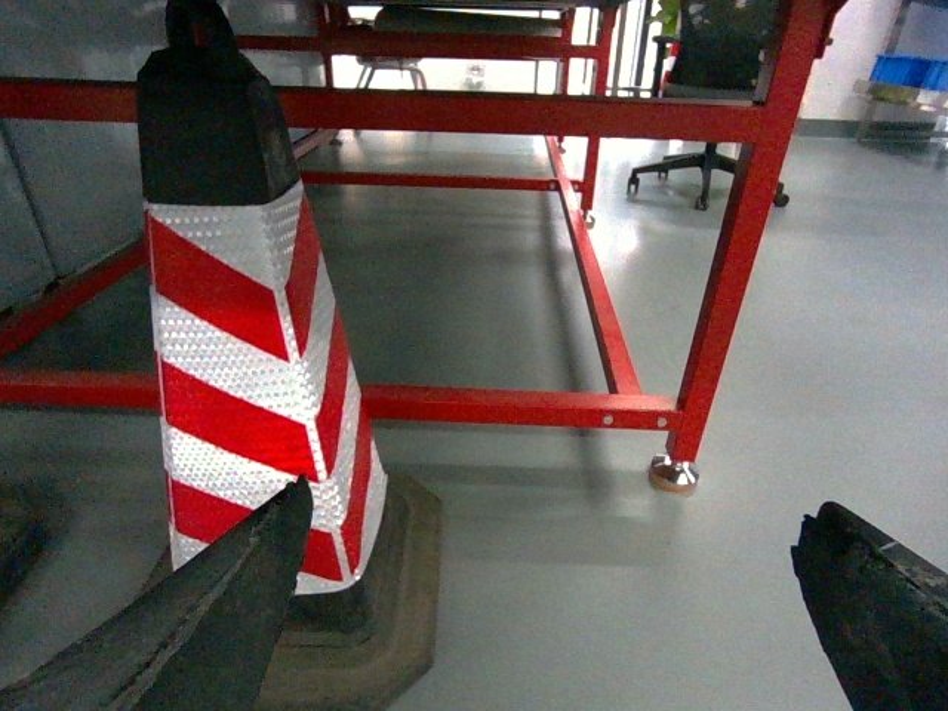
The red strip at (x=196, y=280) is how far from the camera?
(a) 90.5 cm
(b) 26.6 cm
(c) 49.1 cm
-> c
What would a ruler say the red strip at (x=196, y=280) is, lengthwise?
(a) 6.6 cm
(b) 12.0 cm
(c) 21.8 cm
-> b
